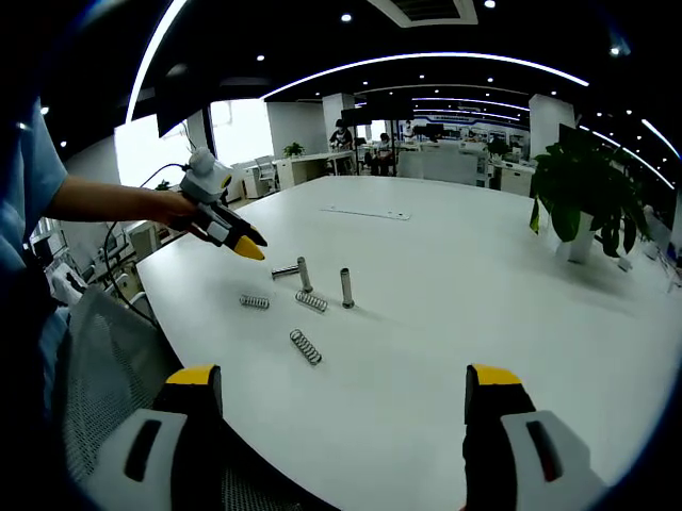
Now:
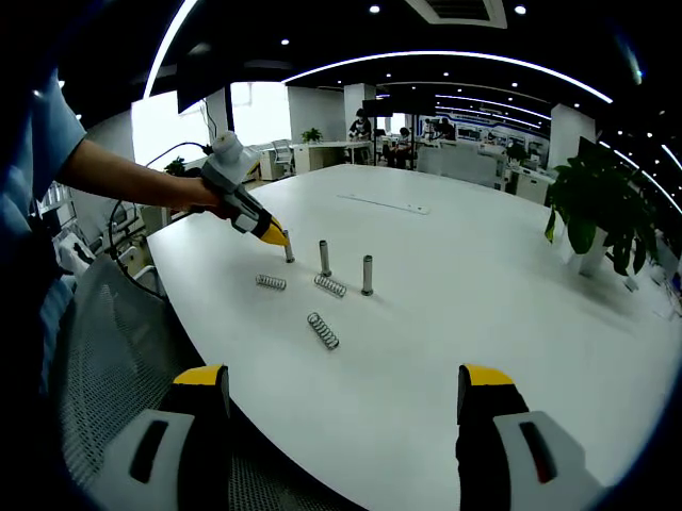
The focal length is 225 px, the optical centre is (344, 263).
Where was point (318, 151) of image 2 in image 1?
[300, 165]
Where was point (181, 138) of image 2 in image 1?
[164, 161]
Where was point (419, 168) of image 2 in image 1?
[400, 173]
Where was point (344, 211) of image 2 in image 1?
[326, 224]
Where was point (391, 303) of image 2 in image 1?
[375, 313]
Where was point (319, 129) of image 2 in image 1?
[300, 143]
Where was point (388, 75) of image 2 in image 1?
[365, 82]
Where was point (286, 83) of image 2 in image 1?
[264, 99]
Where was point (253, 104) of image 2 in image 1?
[233, 123]
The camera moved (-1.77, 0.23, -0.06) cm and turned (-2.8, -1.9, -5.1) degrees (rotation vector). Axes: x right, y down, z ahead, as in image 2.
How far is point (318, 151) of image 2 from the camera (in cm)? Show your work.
Match in image 1: (300, 165)
Lens distortion: too large to triangulate
Estimated depth ≈ 369.0 cm
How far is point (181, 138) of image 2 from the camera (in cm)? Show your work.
Match in image 1: (164, 161)
Lens distortion: too large to triangulate
Estimated depth ≈ 286.1 cm
